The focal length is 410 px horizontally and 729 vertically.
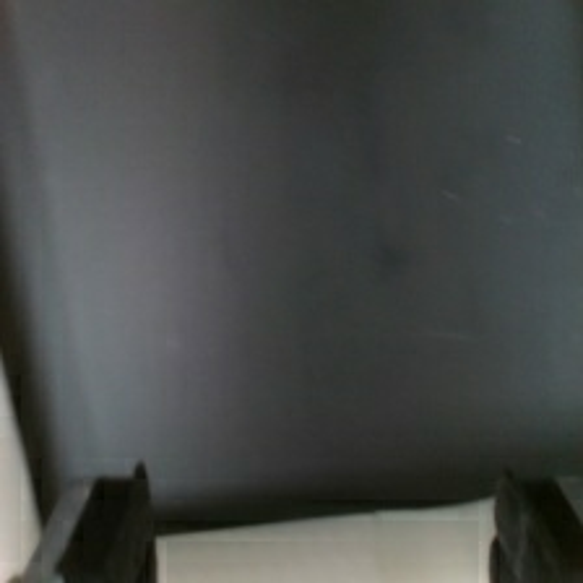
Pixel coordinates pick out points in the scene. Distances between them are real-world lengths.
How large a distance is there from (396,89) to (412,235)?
3.1 centimetres

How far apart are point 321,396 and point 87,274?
9.7 cm

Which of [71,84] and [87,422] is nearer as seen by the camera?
[71,84]

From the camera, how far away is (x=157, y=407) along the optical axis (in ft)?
0.57

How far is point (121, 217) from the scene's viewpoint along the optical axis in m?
0.16

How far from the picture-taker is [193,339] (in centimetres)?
16.7

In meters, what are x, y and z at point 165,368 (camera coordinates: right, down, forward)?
(-0.054, 0.019, 0.170)

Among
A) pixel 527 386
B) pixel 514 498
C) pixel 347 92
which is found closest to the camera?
pixel 514 498

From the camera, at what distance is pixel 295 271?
0.525ft

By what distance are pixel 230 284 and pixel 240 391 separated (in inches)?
1.07

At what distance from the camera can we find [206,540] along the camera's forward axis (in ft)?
0.60

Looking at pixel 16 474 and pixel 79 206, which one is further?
pixel 16 474

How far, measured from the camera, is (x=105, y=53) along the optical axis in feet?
0.48

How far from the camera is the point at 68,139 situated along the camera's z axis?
0.497 feet

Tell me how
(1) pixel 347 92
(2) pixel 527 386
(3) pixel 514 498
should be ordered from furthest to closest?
(2) pixel 527 386, (1) pixel 347 92, (3) pixel 514 498

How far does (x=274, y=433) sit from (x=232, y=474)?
2.2 cm

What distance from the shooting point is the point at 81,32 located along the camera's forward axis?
14.4 cm

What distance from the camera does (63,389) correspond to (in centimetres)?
17.3

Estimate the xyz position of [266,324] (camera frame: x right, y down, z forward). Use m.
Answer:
(-0.012, 0.008, 0.165)

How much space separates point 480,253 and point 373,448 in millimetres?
62

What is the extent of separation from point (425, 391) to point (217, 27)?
113 millimetres

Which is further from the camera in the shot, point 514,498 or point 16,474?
point 16,474

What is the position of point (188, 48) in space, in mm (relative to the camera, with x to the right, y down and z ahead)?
(-37, -47, 144)
